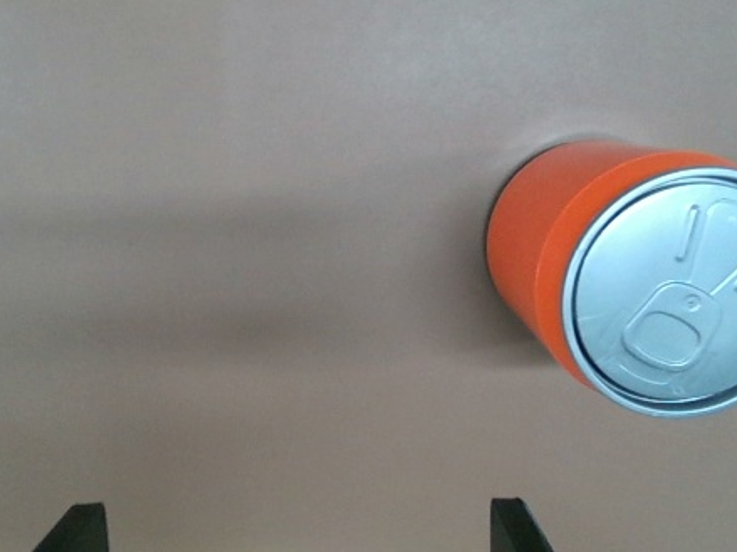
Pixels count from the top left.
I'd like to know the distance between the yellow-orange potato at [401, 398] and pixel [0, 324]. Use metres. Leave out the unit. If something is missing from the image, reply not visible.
not visible
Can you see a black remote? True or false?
false
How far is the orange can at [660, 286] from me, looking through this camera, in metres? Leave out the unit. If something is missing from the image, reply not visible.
0.422
